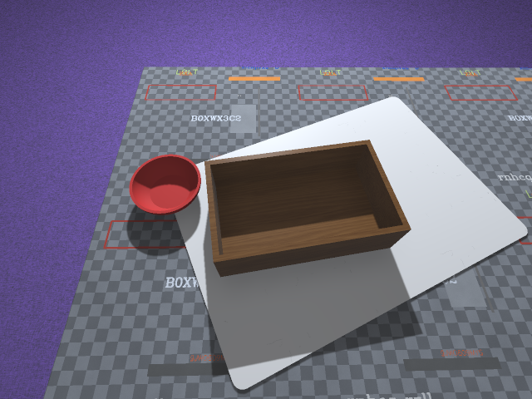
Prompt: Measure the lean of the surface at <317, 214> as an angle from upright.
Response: Roughly 90°

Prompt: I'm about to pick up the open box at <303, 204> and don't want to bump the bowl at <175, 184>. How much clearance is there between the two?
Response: Roughly 0.010 metres

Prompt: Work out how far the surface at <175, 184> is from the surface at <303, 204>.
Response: Roughly 0.180 metres

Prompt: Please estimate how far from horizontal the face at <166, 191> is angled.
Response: Roughly 0°

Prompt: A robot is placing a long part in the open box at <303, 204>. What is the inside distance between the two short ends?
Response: Roughly 0.203 metres

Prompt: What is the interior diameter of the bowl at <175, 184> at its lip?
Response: Roughly 0.085 metres

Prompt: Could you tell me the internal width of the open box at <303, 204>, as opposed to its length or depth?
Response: Roughly 0.117 metres

